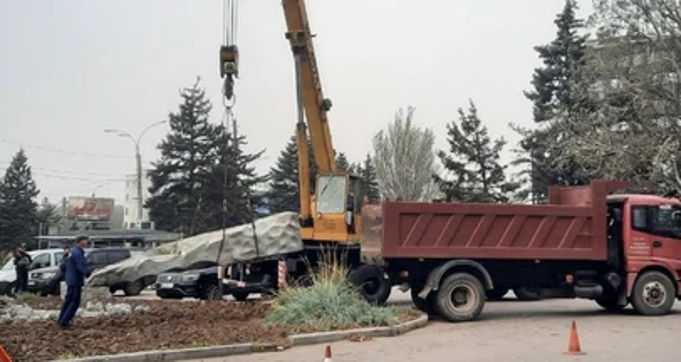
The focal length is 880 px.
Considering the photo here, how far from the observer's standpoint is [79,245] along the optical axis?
51.5 feet

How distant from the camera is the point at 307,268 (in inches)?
892

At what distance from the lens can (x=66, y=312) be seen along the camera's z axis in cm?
1522

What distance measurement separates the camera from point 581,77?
4247 centimetres

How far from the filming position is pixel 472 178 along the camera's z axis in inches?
2176

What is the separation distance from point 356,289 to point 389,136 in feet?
184

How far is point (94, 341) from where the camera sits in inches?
533

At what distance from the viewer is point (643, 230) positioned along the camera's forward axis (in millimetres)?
19371

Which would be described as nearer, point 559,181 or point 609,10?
point 609,10

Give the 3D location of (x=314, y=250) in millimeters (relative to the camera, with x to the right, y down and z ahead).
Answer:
(-678, 1819, 23212)

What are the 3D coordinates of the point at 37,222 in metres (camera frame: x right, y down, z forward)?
(-26.55, 3.59, 78.41)

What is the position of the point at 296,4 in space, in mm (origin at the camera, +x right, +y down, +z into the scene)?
(-1198, -4772, 23794)

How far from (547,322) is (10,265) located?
2146cm

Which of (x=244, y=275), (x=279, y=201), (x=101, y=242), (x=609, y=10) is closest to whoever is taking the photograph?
(x=244, y=275)

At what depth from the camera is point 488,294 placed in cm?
2334

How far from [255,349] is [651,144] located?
29625mm

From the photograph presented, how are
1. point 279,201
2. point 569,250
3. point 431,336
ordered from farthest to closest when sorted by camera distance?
point 279,201 > point 569,250 > point 431,336

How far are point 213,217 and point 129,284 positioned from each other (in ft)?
116

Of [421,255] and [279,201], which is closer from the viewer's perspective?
[421,255]

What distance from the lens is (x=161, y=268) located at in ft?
82.8

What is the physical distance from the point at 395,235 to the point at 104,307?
20.9 ft

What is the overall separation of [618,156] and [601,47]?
5.09 metres
